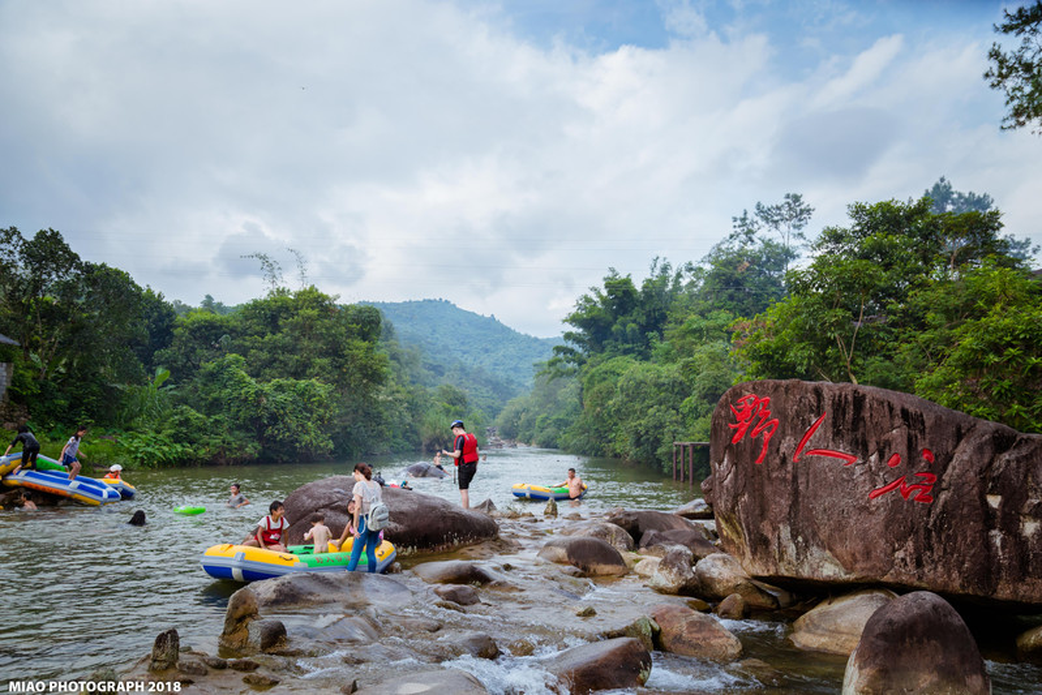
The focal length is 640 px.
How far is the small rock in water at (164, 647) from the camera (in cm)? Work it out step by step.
Opposite edges: (167, 629), (163, 670)
Physical size ≈ 33.7 cm
Size in pixels = √((167 - 163)² + (670 - 629)²) = 41 px
Depth = focal length × physical size / size in pixels = 640 × 33.7 / 41 = 526.0 cm
